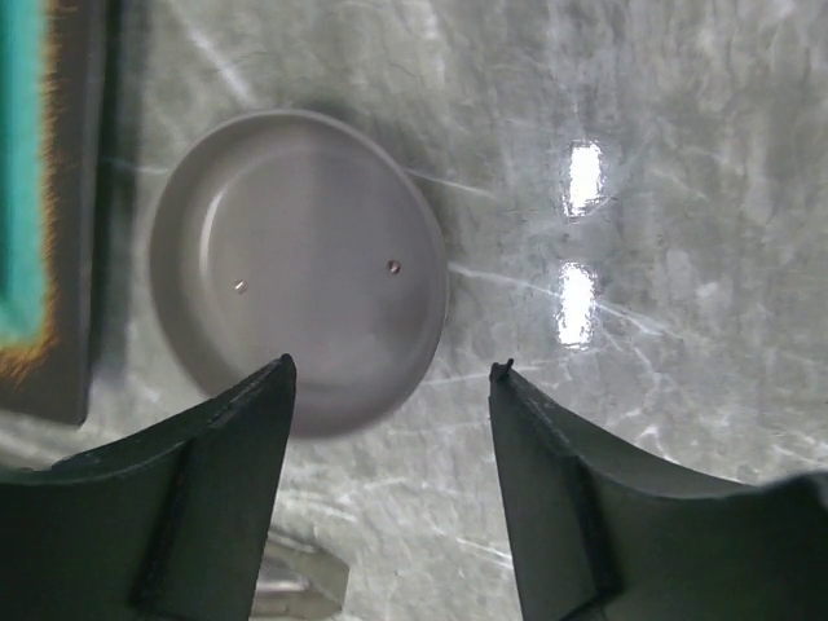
Input: Before grasping the shallow grey lid, does the gripper need to go left?
Output: Yep
Input: Distance of the shallow grey lid from the lens, in metres?
Output: 0.191
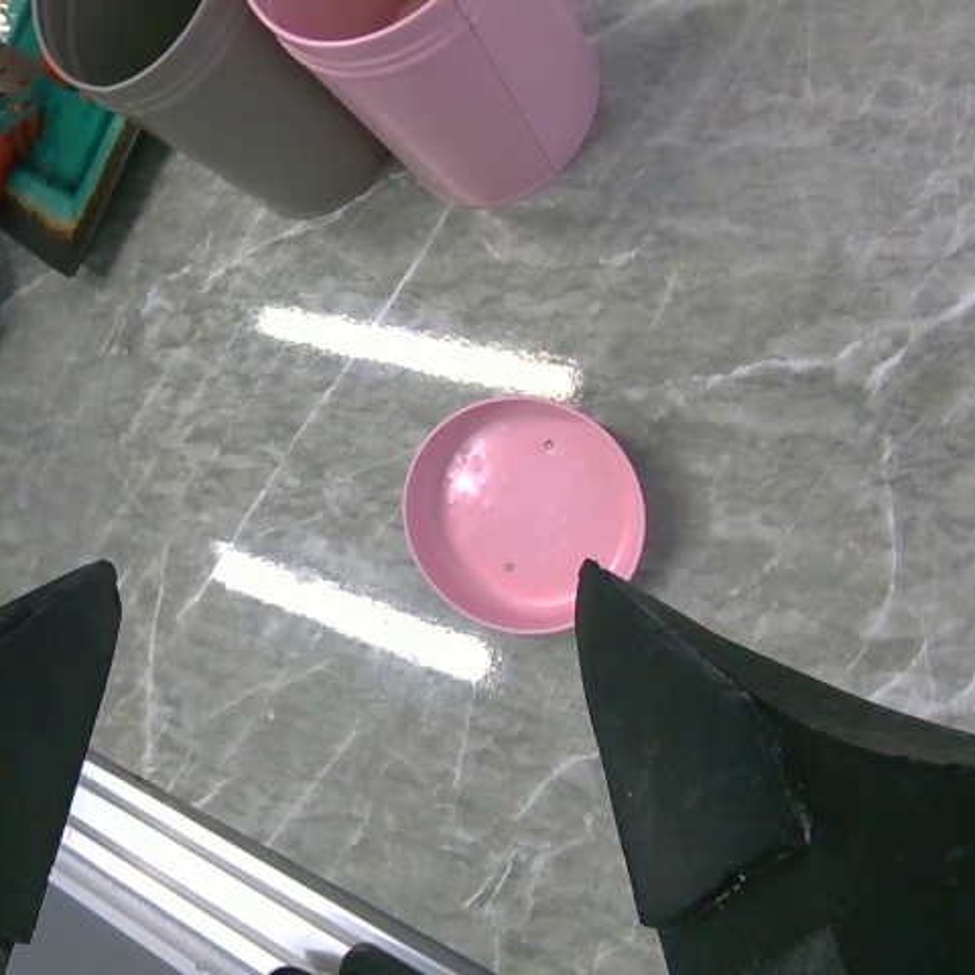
Input: Before grasping the pink lid, does the gripper need to go left?
Output: Nope
Input: Distance of the pink lid from the lens, in metres?
Output: 0.387
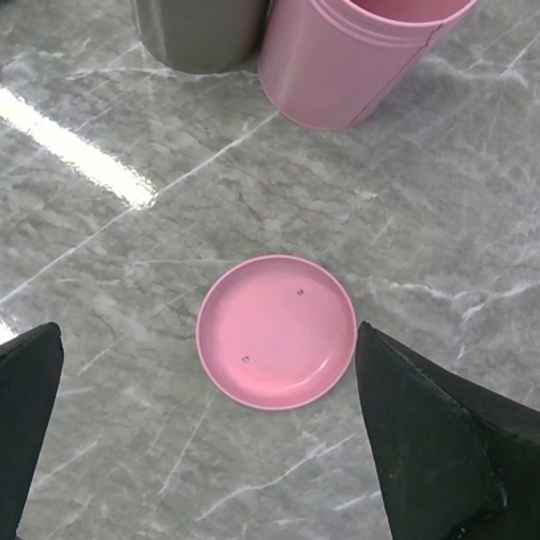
Input: Before grasping the pink tub near x=374, y=29, does the gripper need to go left?
Output: Nope
Input: Distance of the pink tub near x=374, y=29 from the lens, in metres?
Output: 0.263
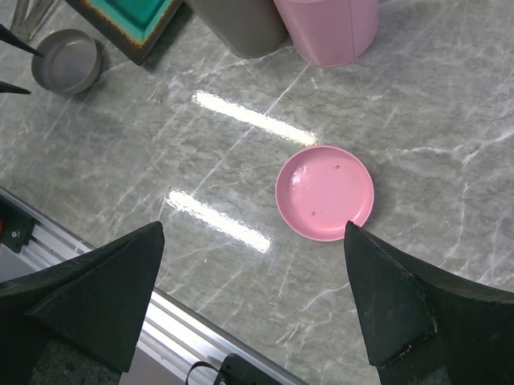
Input: Before grasping the metal rail, does the gripper need to go left?
Output: Yep
Input: Distance of the metal rail from the lens, in metres?
Output: 0.439
